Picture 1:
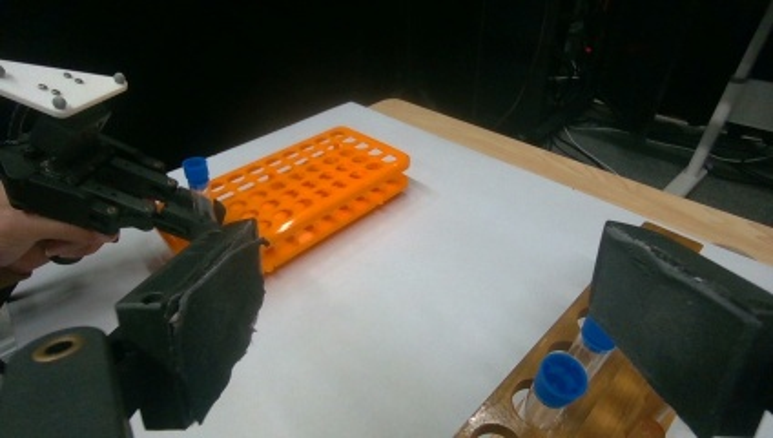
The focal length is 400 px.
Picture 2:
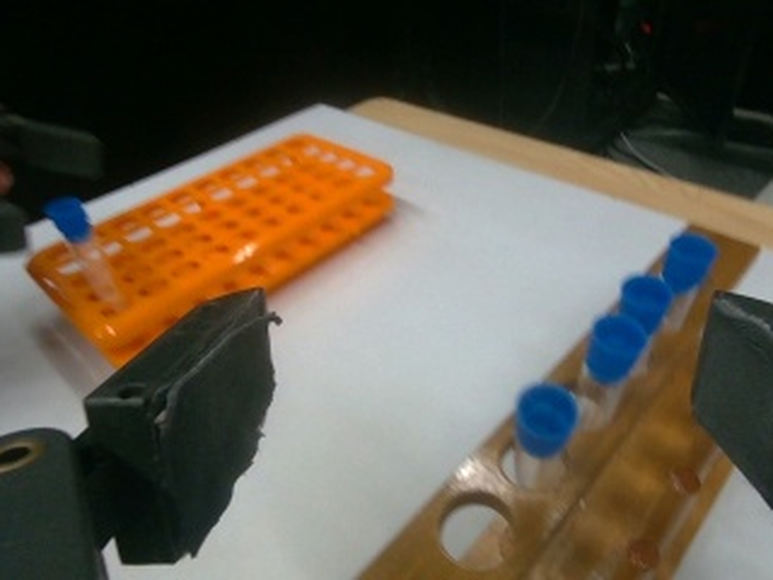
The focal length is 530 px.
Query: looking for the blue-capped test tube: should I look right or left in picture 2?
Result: right
